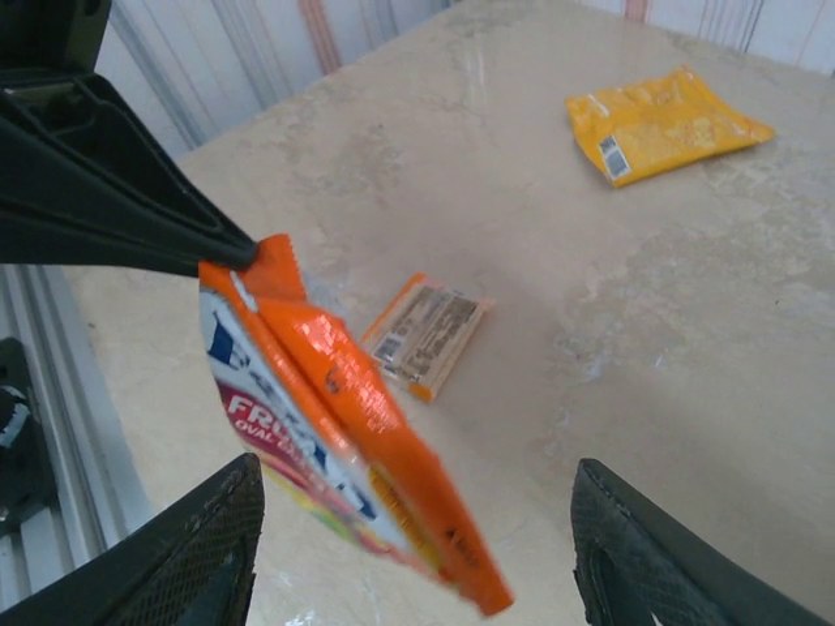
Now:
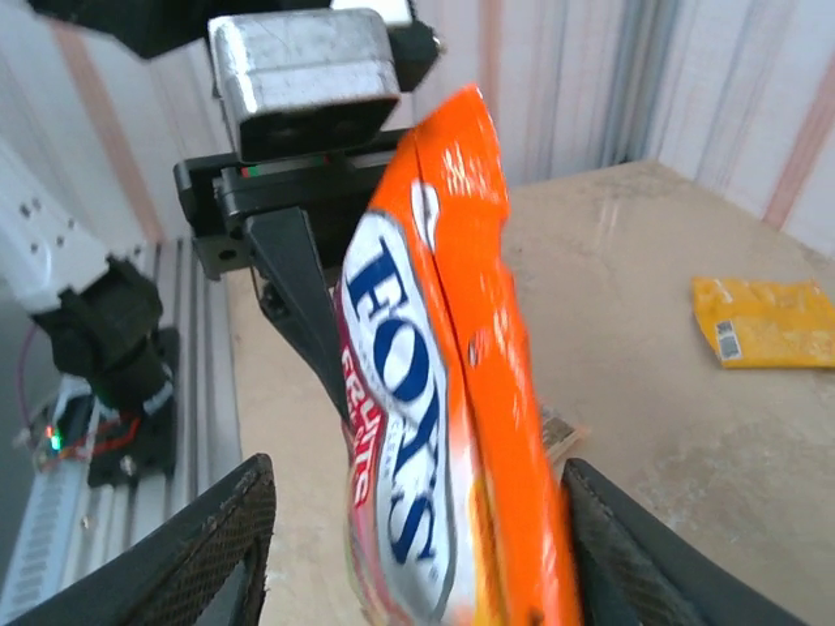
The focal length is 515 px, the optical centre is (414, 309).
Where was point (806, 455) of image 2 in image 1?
[710, 252]
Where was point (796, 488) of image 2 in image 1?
[706, 289]
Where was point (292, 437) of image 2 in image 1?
[182, 414]
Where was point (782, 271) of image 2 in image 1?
[653, 66]
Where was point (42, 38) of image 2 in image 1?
out of view
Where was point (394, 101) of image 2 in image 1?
moved
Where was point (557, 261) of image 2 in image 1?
[423, 125]
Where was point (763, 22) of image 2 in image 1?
out of view
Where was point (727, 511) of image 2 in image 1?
[646, 336]
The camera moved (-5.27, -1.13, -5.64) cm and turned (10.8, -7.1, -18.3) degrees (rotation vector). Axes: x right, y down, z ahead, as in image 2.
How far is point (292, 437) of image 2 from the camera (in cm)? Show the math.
Same point in image 1: (182, 414)
Lens distortion: small
Without the rotation = (182, 414) rotated by (-10.8, 7.1, 18.3) degrees = (210, 441)
Parallax in x = 210 - 292 = -82 px
Pixels from centre = 210 - 414 = -204 px
Depth = (focal length · move right - pixels from centre · move ahead) / parallax = (515 · (-5.27) - (-204) · (-5.64)) / (-82) = (-2714.05 - 1150.56) / (-82) = -3864.61 / (-82) = 47.1 cm
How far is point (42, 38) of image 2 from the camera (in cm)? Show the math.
Same point in image 1: out of view, so can't triangulate
Depth by eye ≈ 57.9 cm
